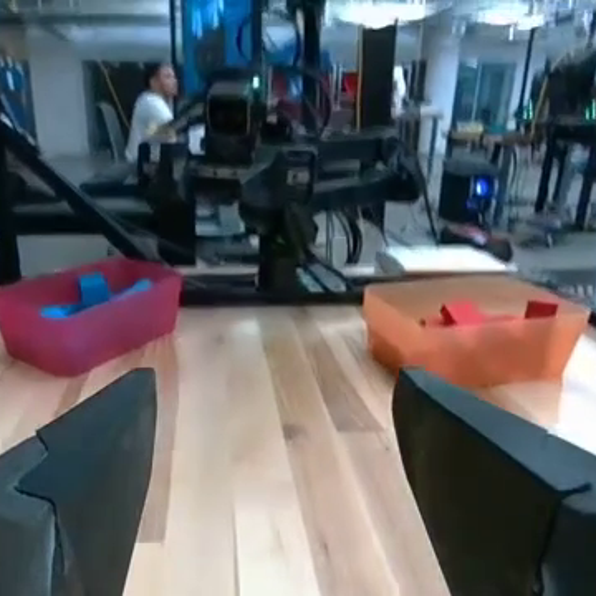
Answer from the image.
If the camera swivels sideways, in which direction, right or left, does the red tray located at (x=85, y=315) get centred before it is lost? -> left
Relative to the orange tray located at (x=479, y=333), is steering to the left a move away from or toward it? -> away from
